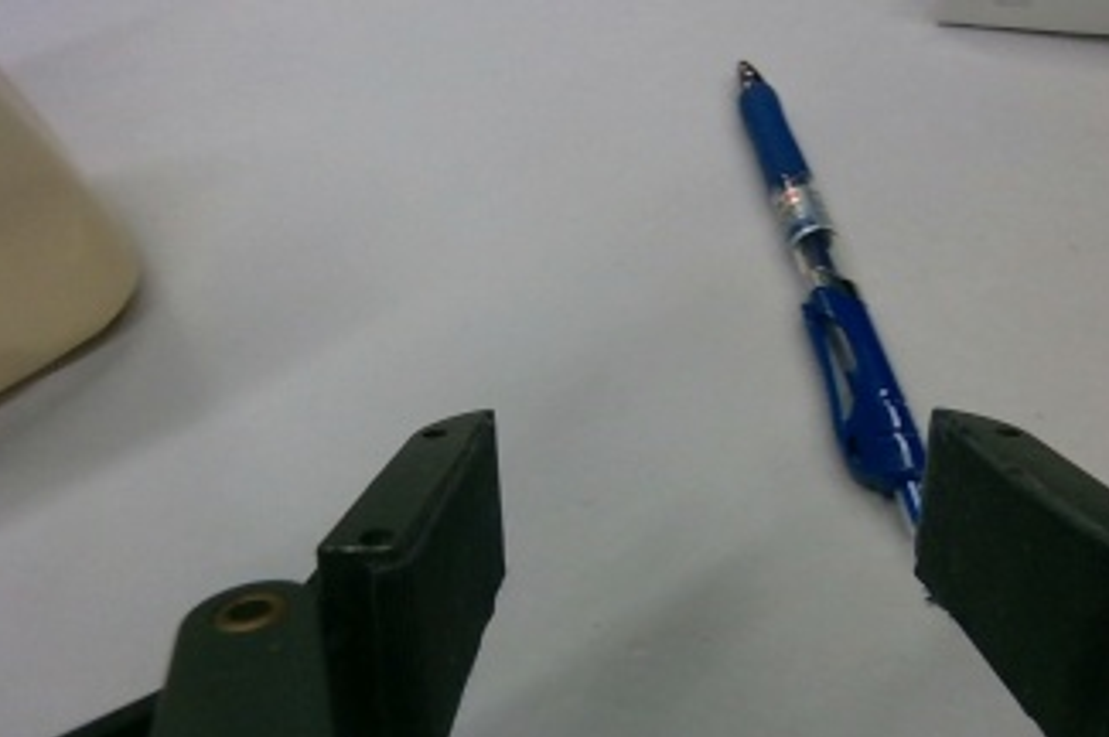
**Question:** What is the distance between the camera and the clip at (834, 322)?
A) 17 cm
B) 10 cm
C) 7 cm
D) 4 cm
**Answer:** A)

